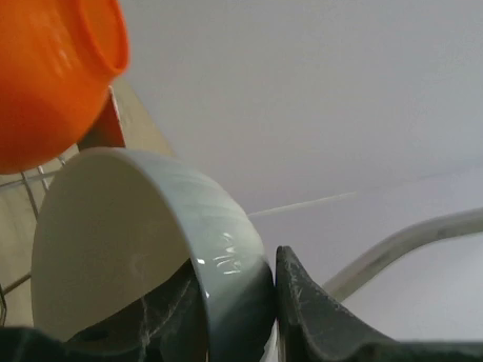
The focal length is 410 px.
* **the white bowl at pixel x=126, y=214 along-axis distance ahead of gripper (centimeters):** 2
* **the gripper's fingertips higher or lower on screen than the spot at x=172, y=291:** higher
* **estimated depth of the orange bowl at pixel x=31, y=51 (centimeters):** 13
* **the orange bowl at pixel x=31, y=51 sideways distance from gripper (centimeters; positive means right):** -7
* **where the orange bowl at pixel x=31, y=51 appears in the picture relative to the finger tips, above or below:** above
